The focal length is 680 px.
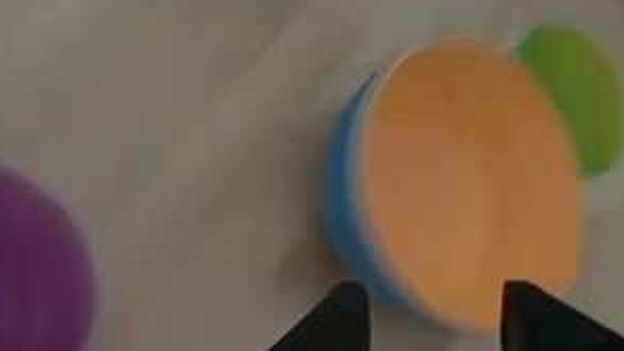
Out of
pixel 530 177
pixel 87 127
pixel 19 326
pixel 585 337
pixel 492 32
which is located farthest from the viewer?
pixel 492 32

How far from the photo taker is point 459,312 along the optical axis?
39.5 centimetres

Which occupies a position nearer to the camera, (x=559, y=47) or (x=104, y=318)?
(x=104, y=318)

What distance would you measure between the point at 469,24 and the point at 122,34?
0.859ft

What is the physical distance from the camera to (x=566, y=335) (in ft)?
0.263

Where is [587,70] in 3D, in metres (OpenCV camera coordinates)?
(0.227, -0.087, 0.542)

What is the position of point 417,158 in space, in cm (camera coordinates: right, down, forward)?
(6.6, -1.0, 42.0)

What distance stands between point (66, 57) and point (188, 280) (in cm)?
13.4

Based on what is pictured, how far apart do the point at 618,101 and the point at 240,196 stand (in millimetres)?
339

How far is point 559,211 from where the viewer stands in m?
0.414

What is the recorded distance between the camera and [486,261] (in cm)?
42.5

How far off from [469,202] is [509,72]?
87 mm

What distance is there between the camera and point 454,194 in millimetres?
431

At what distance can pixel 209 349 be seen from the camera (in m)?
0.372

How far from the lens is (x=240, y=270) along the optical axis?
1.279 feet

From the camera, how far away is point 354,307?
0.093 meters

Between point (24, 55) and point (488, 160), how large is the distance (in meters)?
0.275

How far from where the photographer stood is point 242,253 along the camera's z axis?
393 mm

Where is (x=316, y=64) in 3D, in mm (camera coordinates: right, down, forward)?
(4, -72, 444)

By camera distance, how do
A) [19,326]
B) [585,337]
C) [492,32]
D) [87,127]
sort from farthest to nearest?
[492,32]
[87,127]
[19,326]
[585,337]

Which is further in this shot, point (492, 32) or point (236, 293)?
point (492, 32)

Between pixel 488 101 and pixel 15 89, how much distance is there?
0.870ft

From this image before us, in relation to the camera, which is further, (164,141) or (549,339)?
(164,141)
